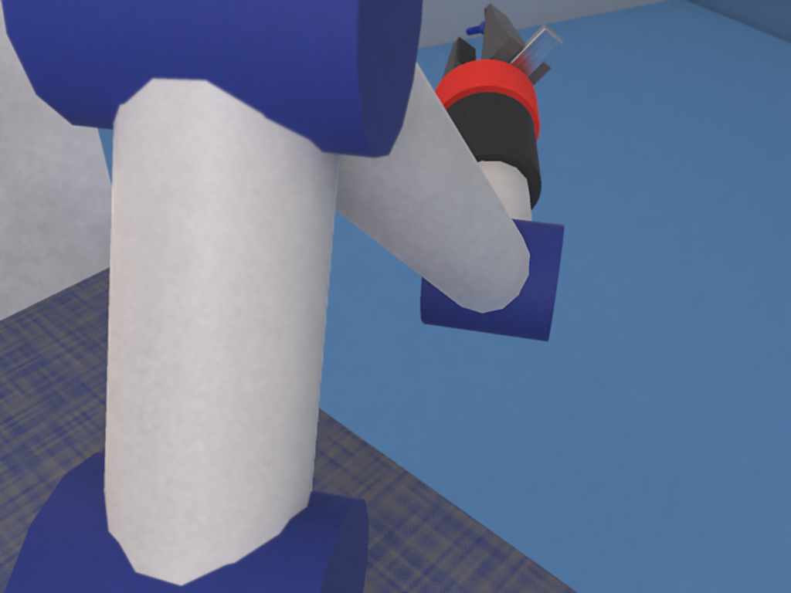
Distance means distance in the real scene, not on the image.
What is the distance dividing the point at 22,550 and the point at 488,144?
1.148 feet

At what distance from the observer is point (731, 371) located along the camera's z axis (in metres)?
1.83

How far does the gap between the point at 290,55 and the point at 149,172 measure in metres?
0.04

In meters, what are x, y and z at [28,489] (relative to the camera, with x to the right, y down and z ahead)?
(-0.207, 0.109, 0.453)

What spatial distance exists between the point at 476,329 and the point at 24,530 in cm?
26.6

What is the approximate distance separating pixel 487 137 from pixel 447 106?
57mm

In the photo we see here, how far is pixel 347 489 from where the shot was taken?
1.487 feet

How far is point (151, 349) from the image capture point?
16.4 centimetres

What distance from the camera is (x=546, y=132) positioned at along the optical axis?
9.081 feet

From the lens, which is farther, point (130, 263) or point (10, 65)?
point (10, 65)

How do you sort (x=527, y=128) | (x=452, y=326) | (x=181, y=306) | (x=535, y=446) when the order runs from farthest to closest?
(x=535, y=446) > (x=527, y=128) > (x=452, y=326) > (x=181, y=306)

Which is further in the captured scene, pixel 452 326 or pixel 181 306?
pixel 452 326

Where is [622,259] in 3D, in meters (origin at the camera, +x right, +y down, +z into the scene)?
(0.614, -0.099, 2.170)

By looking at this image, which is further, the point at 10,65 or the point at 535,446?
the point at 535,446

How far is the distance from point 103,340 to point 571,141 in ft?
7.77

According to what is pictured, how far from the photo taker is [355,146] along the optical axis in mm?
160

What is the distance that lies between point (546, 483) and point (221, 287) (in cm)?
149.6

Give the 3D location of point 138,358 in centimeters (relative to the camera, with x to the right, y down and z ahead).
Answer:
(-5.3, 1.3, 16.5)

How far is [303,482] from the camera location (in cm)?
18.5

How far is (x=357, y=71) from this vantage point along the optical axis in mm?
141

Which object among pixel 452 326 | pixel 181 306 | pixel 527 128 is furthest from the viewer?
pixel 527 128

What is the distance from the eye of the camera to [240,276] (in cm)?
16.0

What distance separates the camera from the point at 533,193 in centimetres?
48.5
